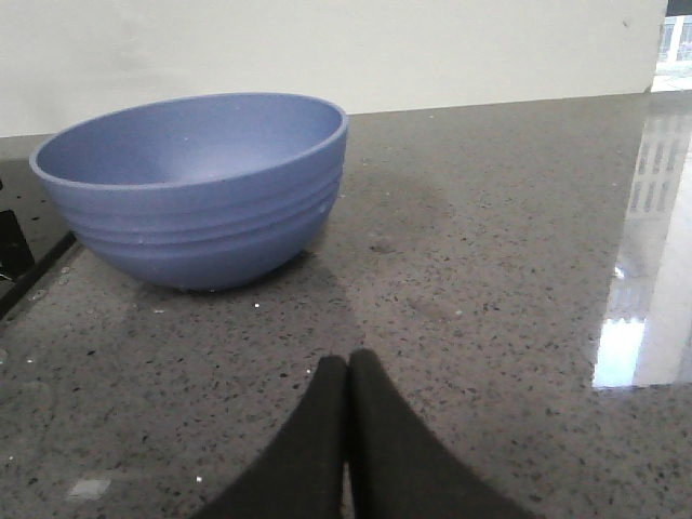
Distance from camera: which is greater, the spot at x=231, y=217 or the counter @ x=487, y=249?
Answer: The counter @ x=487, y=249.
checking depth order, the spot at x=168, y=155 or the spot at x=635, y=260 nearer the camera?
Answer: The spot at x=635, y=260.
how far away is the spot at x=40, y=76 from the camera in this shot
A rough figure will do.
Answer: 545 millimeters.
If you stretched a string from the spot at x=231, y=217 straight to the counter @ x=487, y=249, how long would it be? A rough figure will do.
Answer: 146 millimeters.
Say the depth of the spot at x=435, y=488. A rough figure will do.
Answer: 66 millimeters.
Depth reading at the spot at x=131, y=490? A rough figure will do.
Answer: 170 millimeters.
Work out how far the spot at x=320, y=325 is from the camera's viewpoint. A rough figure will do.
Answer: 238 millimeters.
